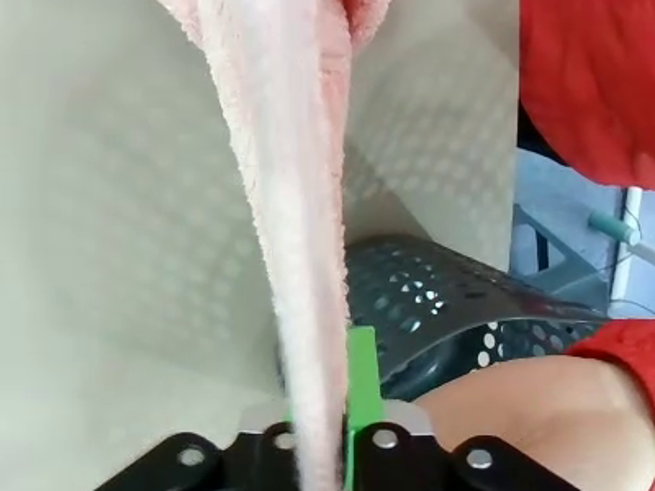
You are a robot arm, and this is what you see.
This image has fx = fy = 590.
the point at (x=113, y=192) observed depth: 0.421 m
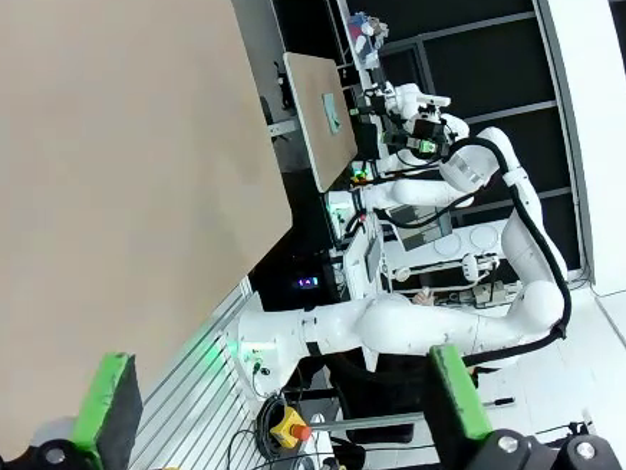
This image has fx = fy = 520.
the point at (x=220, y=391) observed depth: 1.055 m
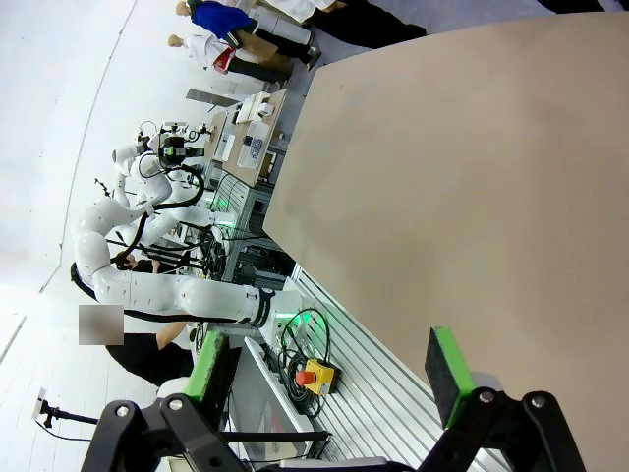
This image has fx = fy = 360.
the point at (x=568, y=48) observed depth: 0.350 m
